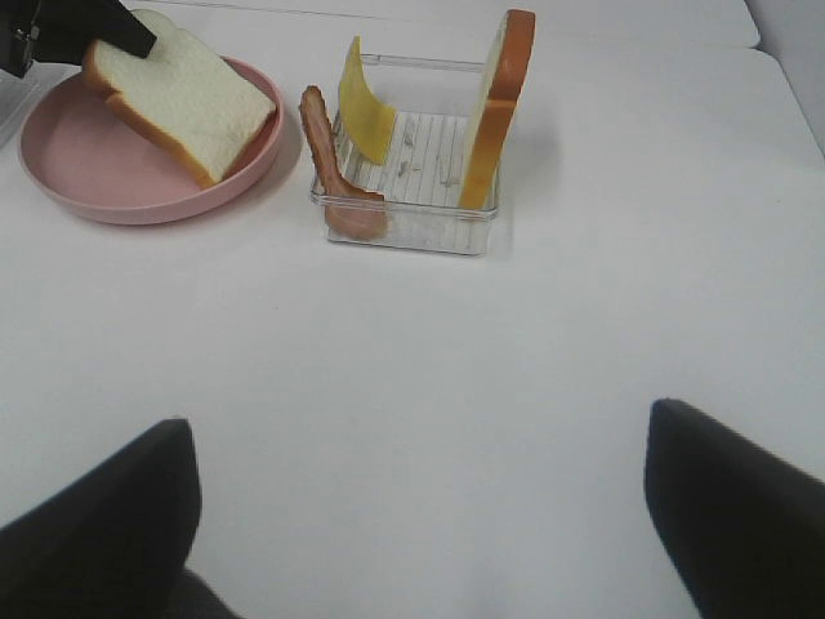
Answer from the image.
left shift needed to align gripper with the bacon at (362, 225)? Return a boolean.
True
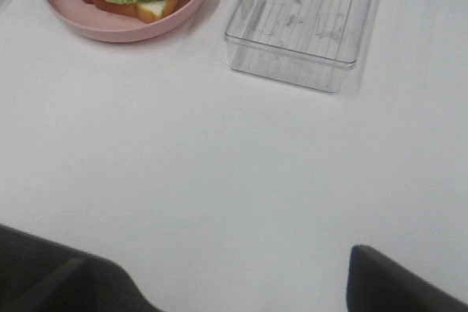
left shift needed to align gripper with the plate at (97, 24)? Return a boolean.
True
